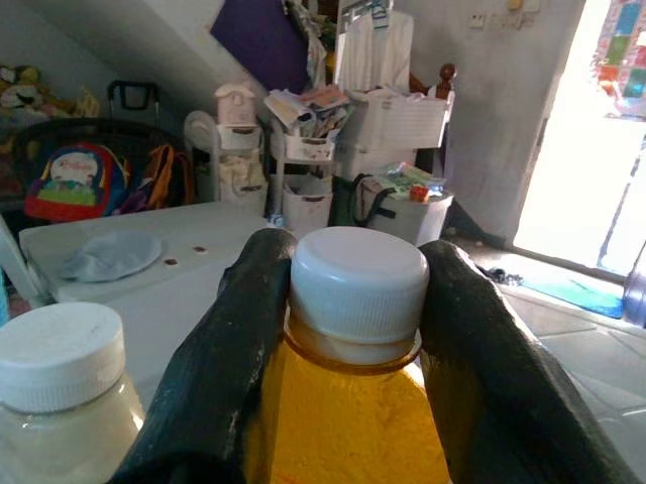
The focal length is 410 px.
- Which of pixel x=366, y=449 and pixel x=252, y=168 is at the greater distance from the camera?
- Pixel x=252, y=168.
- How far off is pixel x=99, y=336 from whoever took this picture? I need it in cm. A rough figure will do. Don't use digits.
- Fifteen centimetres.
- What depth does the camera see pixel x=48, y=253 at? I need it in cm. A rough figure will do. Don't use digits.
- One hundred one centimetres.
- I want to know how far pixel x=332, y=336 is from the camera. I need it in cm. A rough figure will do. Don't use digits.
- Eight centimetres.
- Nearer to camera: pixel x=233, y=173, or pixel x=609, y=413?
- Pixel x=609, y=413.
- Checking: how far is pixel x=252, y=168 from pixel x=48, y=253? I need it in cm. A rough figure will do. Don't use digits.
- Seventy-five centimetres.
